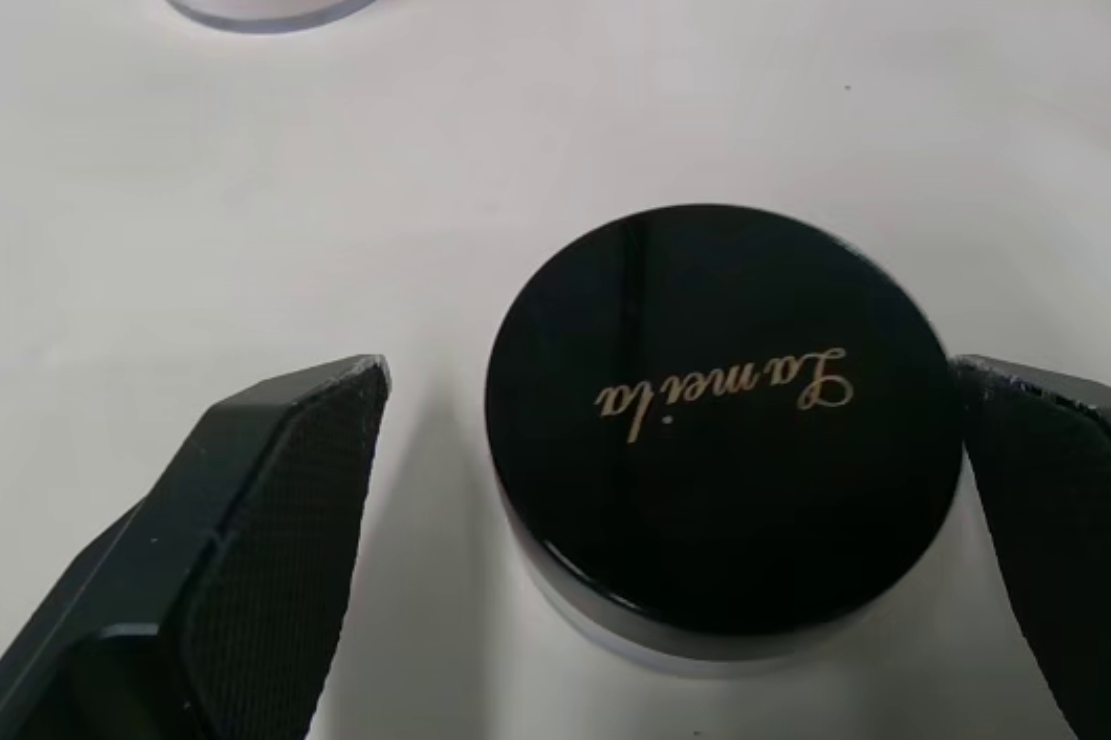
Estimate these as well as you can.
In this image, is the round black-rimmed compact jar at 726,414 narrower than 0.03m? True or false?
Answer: False.
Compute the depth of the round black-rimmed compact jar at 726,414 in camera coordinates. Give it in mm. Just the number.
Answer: 87
